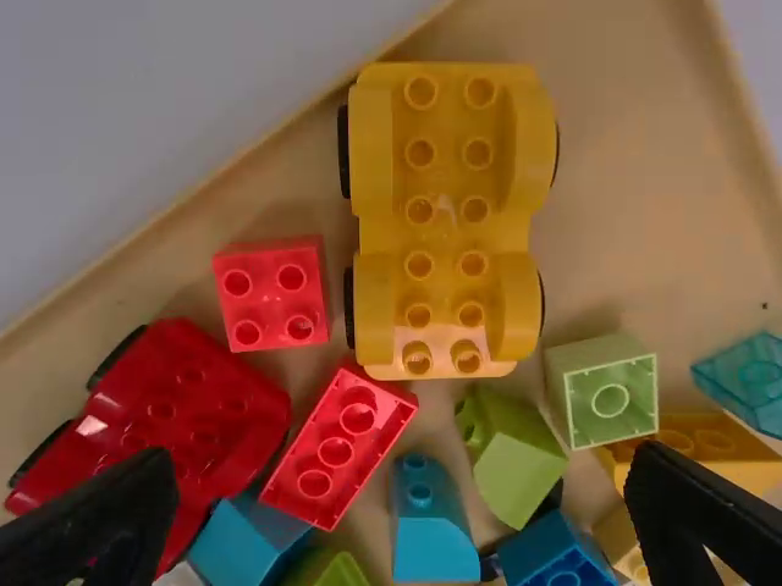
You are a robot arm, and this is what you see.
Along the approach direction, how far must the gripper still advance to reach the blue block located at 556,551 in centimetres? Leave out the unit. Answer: 5.1
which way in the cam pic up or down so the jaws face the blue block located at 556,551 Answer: down
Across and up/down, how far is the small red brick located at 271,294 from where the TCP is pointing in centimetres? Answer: left by 4.2, up by 0.6
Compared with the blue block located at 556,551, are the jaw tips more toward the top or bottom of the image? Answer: top
